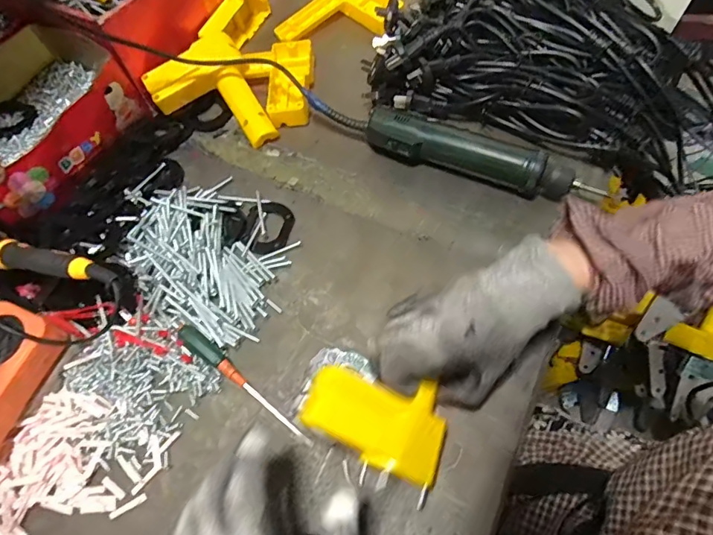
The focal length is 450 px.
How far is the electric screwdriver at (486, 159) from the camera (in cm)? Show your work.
Edges: (368, 122), (607, 196)
Physical span across the line of sight ≈ 25.9 cm
Span in the image = √((607 - 368)² + (196 - 122)²) = 250 px
Distance = focal length × physical span / span in the image = 450 × 25.9 / 250 = 46.6 cm
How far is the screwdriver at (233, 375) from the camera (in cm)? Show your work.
Edges: (178, 334), (311, 441)
Physical span across the line of sight ≈ 14.3 cm
Span in the image = √((311 - 178)² + (441 - 334)²) = 171 px
Distance = focal length × physical span / span in the image = 450 × 14.3 / 171 = 37.6 cm
